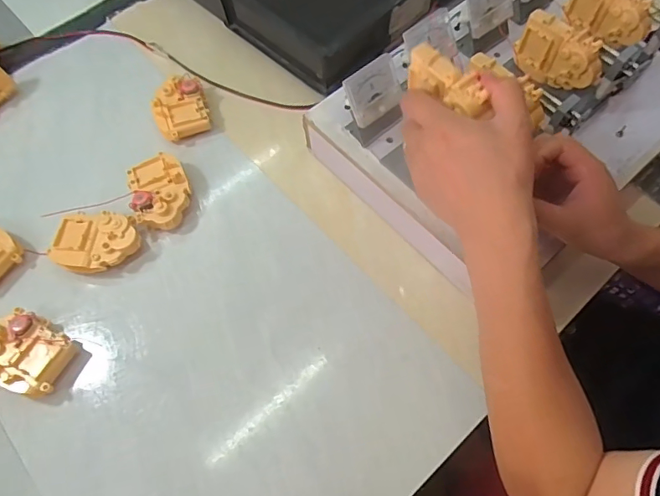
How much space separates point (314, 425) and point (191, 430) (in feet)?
0.418

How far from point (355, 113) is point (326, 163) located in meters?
0.115

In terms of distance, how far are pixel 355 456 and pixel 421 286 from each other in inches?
7.75

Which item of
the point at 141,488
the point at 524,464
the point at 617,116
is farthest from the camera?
the point at 617,116

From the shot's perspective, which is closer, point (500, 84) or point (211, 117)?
point (500, 84)

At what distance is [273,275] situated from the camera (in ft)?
1.818

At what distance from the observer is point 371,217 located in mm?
592

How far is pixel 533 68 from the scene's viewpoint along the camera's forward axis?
0.563 meters

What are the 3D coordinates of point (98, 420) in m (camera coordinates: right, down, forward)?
(-0.243, 0.181, 0.497)

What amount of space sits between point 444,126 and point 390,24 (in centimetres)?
37.0

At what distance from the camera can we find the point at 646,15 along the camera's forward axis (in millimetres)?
527

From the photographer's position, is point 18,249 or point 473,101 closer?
point 473,101

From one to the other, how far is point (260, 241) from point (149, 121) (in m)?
0.250

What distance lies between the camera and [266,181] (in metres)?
0.624

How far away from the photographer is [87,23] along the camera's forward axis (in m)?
0.753

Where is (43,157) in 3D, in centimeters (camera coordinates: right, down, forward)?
(-38.1, -12.0, 62.9)

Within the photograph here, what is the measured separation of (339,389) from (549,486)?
216 mm

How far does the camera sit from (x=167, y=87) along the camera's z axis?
0.656 meters

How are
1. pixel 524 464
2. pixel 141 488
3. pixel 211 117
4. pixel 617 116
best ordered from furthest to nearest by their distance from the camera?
pixel 211 117 > pixel 617 116 > pixel 141 488 > pixel 524 464

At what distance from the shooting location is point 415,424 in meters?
0.488

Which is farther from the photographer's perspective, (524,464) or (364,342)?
(364,342)

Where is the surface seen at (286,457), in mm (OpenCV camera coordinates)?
(-44, 212, 477)

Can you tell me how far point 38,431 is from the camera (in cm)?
48.8
